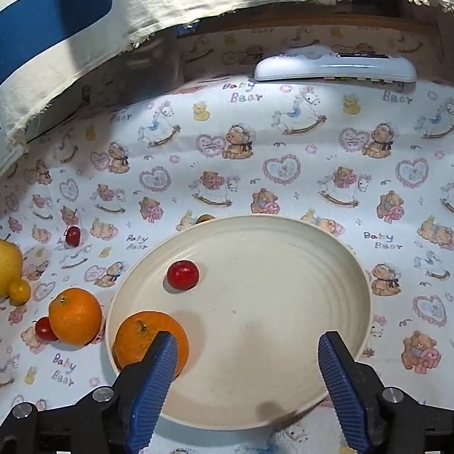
Real-world size check: the small red fruit @ (x=182, y=275) or the orange @ (x=76, y=310), which is smaller?
the small red fruit
Is the bear-print cloth @ (x=431, y=177) on the right-hand or left-hand side of the orange @ (x=76, y=310) in this picture?
right
Is the bear-print cloth @ (x=431, y=177) found to the left or right of the white remote in this wrist-cam image?
right
Compared with the small red fruit @ (x=182, y=275), which side is the white remote on in the image, left or right?
right
Tell me whether the white remote needs to go down or up in the image to reach the orange @ (x=76, y=310).
down
Compared to the bear-print cloth @ (x=431, y=177), is the white remote down or up on screen?
up
To drag the small red fruit @ (x=182, y=275) across to the white remote, does it go up or down in the image?
up
